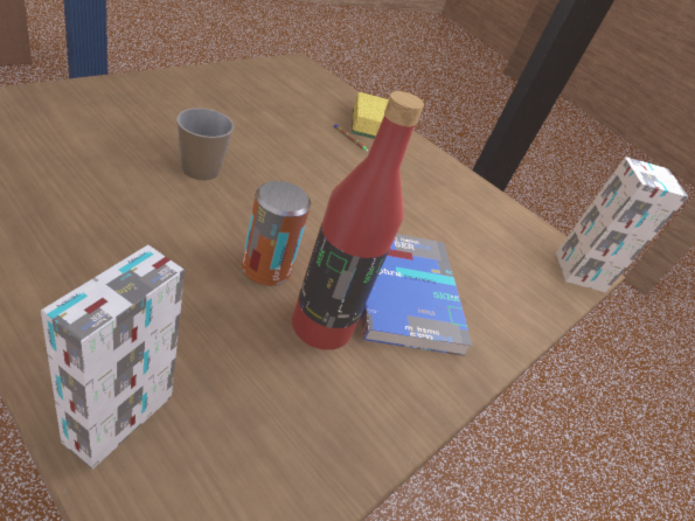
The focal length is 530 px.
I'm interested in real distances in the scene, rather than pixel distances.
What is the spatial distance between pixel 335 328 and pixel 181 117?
40.0cm

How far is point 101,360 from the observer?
36.8 centimetres

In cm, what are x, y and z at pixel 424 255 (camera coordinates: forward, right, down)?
(77.1, 11.0, -0.8)

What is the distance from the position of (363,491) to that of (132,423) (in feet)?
0.74

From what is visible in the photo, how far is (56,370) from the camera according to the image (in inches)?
15.03

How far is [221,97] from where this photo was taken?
99.2 centimetres

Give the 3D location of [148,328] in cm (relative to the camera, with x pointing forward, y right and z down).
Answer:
(40.6, -15.5, 5.3)

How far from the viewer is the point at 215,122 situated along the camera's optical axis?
79.4 cm

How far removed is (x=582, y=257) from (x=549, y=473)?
75.8 centimetres

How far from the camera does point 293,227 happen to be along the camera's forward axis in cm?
60.8

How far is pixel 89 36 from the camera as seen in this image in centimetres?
191.0

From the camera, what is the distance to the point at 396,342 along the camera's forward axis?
658mm

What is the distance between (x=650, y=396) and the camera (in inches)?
65.17

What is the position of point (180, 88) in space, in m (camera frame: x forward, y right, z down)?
(0.977, -0.315, -0.325)

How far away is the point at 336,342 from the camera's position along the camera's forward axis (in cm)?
61.7

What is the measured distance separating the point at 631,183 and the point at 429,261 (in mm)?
294

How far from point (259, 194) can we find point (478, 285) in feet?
1.19

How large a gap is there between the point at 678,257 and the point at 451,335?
1.62 metres
